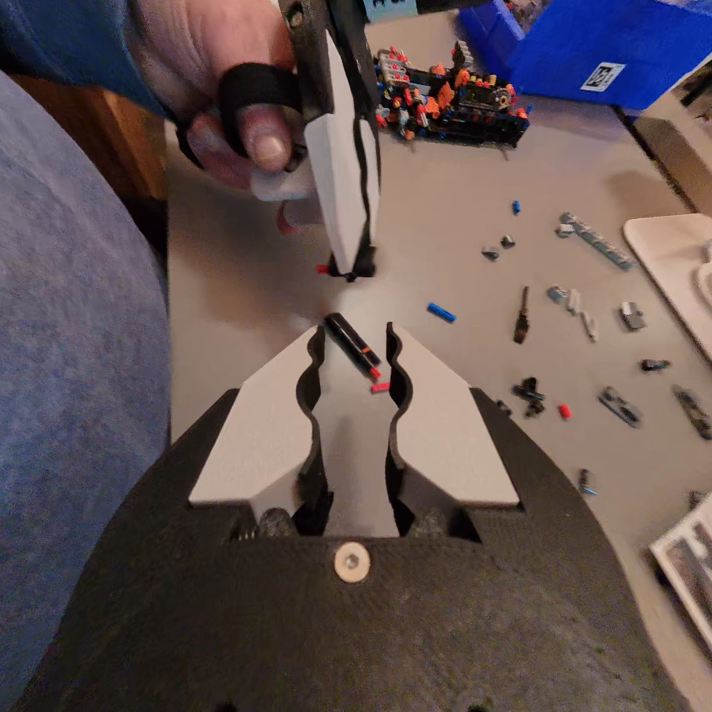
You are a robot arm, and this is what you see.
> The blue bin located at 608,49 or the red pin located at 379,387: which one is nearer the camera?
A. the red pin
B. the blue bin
A
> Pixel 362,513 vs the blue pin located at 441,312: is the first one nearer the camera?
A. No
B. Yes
B
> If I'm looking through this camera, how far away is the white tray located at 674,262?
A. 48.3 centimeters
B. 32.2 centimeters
B
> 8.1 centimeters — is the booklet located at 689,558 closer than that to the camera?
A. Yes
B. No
B
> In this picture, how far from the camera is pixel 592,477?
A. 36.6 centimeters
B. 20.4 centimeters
B
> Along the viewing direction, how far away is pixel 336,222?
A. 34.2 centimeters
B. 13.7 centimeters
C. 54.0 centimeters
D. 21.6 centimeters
B
